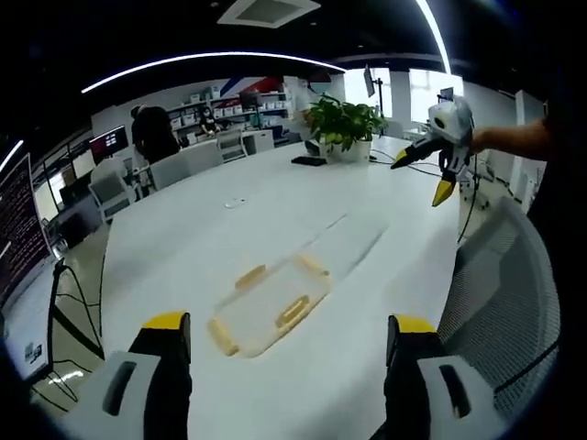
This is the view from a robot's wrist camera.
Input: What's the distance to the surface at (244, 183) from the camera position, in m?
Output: 0.745 m
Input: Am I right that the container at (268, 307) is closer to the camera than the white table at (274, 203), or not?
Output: yes
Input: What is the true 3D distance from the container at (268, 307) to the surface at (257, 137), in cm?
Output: 360.4 cm
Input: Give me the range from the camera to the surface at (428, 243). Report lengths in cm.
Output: 34.6 cm
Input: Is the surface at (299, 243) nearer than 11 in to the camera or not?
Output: no
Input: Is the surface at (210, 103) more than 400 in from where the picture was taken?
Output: no
